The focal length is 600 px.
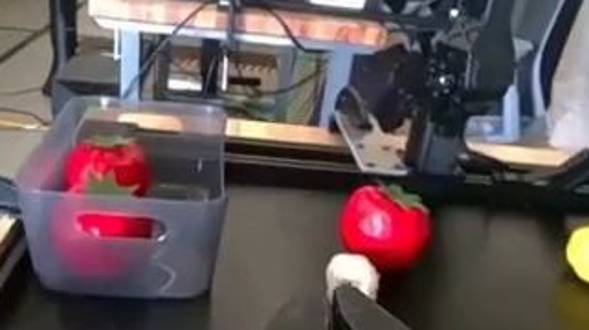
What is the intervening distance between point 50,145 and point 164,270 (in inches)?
5.42

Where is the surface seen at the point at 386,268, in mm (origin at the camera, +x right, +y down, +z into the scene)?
(71, 81, 462)

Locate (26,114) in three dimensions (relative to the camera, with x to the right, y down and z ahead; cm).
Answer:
(-133.0, -24.8, 293.7)

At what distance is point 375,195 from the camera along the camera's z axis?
0.467 m

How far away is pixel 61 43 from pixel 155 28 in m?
1.848

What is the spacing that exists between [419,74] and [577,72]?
343.2 centimetres

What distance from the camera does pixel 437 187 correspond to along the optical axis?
0.628 metres

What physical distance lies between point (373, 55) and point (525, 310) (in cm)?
129.0

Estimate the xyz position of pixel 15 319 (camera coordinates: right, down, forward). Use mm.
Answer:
(-179, 99, 369)

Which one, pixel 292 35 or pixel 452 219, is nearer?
pixel 452 219

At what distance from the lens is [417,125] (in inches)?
24.95

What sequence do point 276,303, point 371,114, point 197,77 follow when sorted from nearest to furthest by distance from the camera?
point 276,303 < point 371,114 < point 197,77

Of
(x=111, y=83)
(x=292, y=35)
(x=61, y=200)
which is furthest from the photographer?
(x=111, y=83)

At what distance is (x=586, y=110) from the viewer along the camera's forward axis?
3.496 meters

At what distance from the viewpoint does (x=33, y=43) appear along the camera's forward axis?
4.110 m

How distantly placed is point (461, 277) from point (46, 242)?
0.318 meters

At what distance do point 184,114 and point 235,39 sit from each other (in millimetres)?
1108

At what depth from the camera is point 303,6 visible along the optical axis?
168.3 centimetres

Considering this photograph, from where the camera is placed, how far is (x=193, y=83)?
3.111 m

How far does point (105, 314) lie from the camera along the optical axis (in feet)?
1.262

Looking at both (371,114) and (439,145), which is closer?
(439,145)

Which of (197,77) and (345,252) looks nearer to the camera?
(345,252)

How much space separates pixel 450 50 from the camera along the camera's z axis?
59.4 cm
